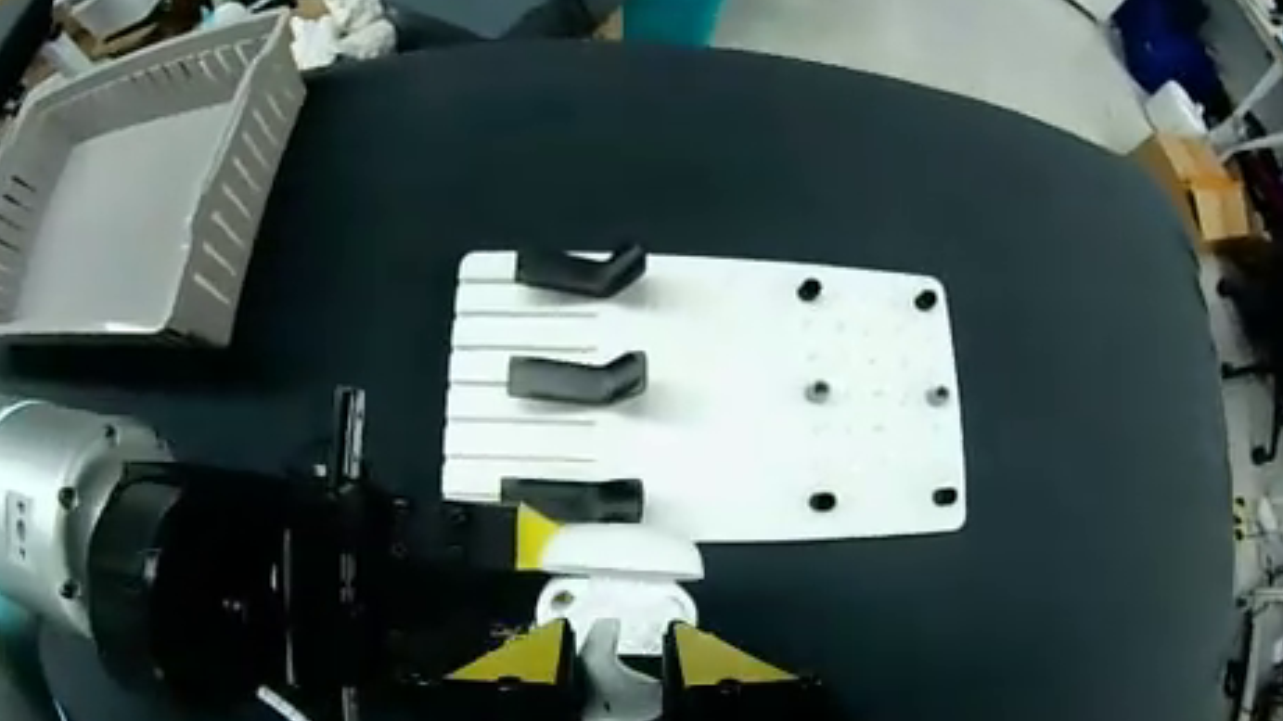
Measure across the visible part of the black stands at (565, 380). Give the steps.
Real span ≈ 6.8 cm
Edges: (507, 383), (646, 377)
Span in pixels = √((646 - 507)² + (383 - 377)²) = 139 px
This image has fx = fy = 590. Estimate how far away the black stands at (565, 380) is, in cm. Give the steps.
Depth = focal length · real span / span in pixels = 590 · 6.8 / 139 = 28.9 cm
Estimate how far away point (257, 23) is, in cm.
29.2
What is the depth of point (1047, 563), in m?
0.307
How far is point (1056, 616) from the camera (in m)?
0.300
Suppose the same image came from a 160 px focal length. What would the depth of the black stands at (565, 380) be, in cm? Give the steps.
Depth = focal length · real span / span in pixels = 160 · 6.8 / 139 = 7.8 cm
